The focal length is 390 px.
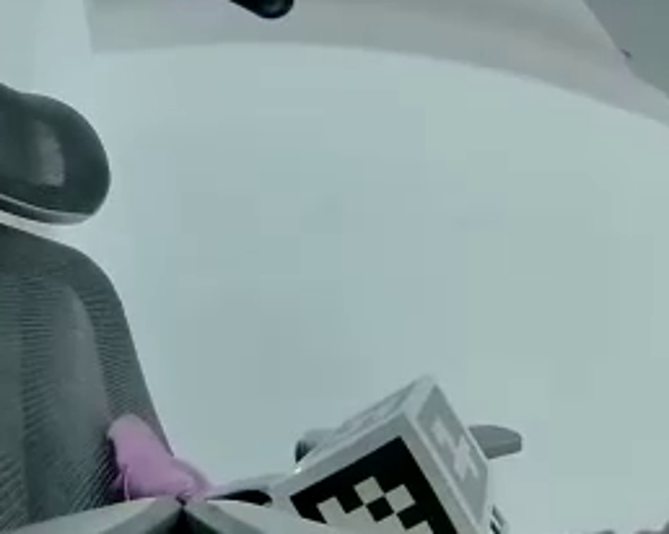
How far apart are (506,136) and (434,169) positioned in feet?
0.561

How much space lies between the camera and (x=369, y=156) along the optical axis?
0.607 metres

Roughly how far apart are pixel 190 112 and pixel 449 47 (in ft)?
1.530

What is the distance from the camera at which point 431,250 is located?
0.618 meters

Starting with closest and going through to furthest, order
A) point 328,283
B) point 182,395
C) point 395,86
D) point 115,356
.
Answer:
1. point 115,356
2. point 182,395
3. point 328,283
4. point 395,86

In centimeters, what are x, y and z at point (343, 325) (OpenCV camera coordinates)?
(1.4, 8.0, 56.0)

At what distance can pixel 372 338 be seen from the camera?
571 mm

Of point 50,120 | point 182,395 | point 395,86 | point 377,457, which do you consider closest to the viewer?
point 377,457

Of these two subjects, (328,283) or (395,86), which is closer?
(328,283)

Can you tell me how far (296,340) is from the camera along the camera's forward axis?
53.7 centimetres

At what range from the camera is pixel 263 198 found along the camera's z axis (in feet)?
1.798

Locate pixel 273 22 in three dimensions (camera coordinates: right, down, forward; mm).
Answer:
(-71, -397, 596)

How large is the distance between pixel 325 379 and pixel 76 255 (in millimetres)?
365

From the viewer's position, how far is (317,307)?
1.810 feet

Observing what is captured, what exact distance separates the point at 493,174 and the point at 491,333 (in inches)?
9.78

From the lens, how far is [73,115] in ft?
1.000

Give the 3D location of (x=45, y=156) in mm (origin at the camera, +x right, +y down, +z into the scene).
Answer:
(-226, -100, 256)

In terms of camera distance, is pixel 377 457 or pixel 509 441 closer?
pixel 377 457

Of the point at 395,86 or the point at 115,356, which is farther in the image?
the point at 395,86

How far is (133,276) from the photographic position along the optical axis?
477 mm

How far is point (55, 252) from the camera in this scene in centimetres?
30.0

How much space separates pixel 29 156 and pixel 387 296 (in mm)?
481

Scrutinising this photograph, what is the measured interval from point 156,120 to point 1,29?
247mm
